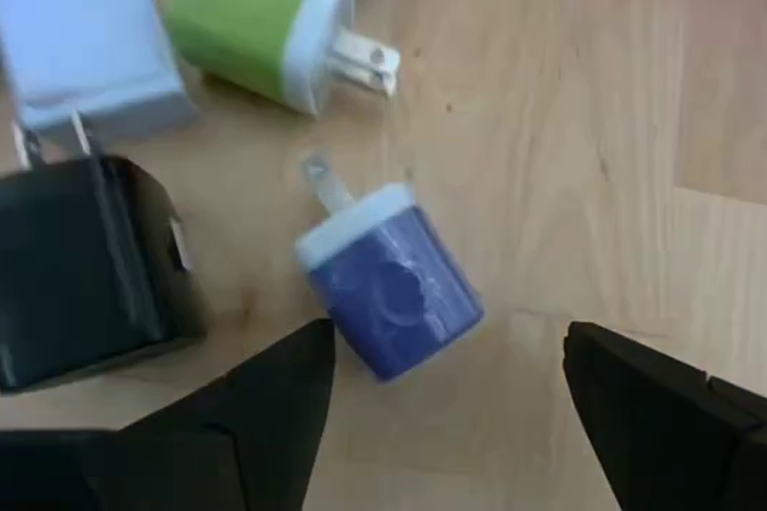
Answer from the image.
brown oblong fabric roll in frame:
false
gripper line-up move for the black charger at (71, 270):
7.0cm to the left; 2.5cm up
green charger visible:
true
